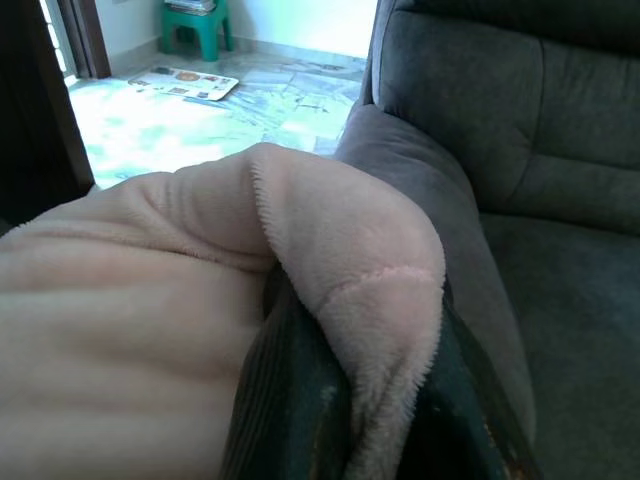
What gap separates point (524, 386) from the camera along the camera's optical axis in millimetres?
397

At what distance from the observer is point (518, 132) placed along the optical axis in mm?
736

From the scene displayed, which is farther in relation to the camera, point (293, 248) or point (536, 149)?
point (536, 149)

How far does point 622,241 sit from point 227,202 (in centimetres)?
91.4

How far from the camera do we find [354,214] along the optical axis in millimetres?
67

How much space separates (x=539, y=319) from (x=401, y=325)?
0.60 m

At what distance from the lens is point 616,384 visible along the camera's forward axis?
496mm

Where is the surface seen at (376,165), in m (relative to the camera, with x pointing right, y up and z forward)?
(0.079, 0.109, 0.614)

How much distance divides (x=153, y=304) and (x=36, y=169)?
104.9cm

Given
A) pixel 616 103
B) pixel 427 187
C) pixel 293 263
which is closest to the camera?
pixel 293 263

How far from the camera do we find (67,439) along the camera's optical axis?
0.251ft

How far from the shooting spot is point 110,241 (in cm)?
10.7

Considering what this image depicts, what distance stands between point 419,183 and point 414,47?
11.52 inches

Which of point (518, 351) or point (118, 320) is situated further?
point (518, 351)

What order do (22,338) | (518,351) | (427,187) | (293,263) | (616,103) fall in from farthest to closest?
(616,103), (427,187), (518,351), (22,338), (293,263)

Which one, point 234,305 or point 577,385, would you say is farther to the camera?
point 577,385

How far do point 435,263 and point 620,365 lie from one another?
597 mm

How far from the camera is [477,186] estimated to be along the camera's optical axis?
2.542ft

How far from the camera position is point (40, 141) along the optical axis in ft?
2.84

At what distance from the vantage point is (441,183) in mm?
622

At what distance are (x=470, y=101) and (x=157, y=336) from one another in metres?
0.74

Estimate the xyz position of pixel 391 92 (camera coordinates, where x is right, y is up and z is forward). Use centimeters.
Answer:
(12.7, 27.3, 76.3)

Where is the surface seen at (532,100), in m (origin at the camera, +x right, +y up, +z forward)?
(0.370, 0.244, 0.721)
